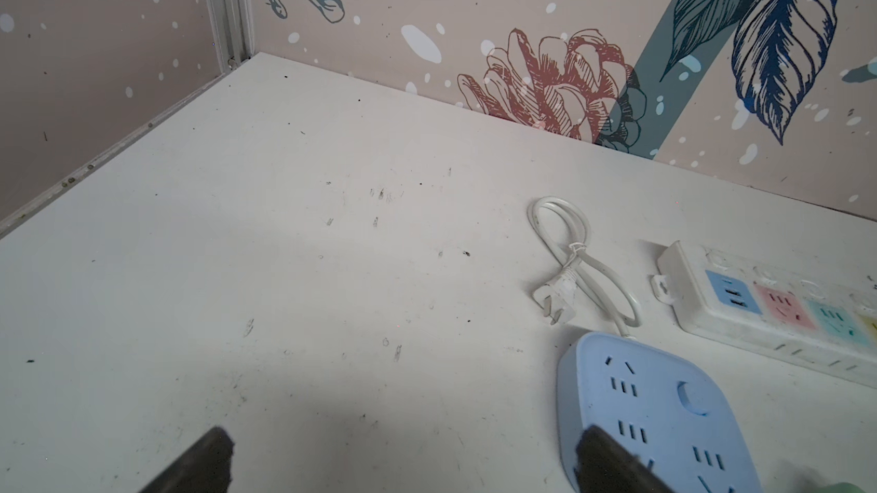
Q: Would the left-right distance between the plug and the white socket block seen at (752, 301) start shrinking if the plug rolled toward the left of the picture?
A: no
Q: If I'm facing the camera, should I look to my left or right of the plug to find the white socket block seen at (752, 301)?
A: left
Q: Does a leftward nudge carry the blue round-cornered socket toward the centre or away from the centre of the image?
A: toward the centre
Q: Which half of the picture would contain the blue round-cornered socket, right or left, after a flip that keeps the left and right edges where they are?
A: right
